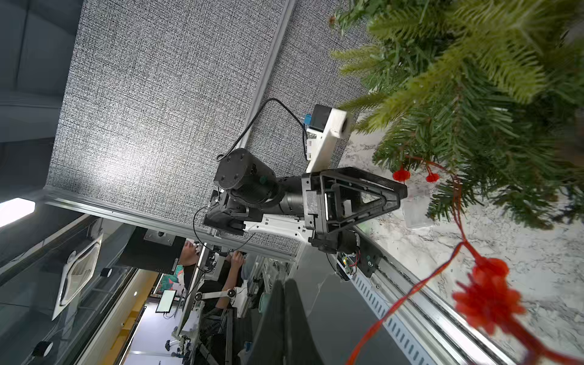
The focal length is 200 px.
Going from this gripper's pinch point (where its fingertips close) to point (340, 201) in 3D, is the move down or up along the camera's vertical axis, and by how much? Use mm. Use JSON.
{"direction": "up", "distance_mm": 26}

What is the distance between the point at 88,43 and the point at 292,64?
64.5cm

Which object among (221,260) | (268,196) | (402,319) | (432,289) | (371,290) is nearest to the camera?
(268,196)

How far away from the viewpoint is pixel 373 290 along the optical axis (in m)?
0.507

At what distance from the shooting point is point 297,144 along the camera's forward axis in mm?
855

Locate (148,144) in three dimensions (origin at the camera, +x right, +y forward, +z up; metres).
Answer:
(-0.474, 0.713, 0.105)

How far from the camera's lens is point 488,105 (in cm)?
16.8

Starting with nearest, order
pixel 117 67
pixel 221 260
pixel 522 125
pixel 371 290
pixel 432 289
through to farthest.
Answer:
pixel 522 125
pixel 432 289
pixel 371 290
pixel 117 67
pixel 221 260

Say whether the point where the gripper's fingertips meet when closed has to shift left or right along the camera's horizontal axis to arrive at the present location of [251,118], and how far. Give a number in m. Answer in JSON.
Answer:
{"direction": "left", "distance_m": 0.127}

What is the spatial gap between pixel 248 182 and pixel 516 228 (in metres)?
0.407

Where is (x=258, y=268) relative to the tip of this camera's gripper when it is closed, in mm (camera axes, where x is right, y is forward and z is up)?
(-169, 1195, -489)

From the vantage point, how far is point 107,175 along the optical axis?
2.293 ft

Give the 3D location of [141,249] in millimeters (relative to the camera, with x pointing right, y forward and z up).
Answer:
(-582, 828, -275)

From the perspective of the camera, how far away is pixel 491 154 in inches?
7.17

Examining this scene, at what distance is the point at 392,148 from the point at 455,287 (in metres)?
0.313

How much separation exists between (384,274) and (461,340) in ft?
0.581

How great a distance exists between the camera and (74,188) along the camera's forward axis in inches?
26.88

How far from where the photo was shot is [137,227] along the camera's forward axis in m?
0.862

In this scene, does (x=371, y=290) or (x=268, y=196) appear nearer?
(x=268, y=196)

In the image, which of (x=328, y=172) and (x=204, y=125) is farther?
(x=204, y=125)

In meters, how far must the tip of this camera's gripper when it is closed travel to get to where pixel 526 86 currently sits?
0.161

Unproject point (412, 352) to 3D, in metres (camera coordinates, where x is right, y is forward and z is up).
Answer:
(0.243, 0.386, -0.310)

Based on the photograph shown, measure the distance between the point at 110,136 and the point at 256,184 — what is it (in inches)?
27.53

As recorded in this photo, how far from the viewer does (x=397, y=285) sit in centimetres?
46.5

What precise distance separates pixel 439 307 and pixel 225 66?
2.777 feet

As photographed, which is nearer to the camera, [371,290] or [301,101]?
[371,290]

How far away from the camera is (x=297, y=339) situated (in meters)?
0.060
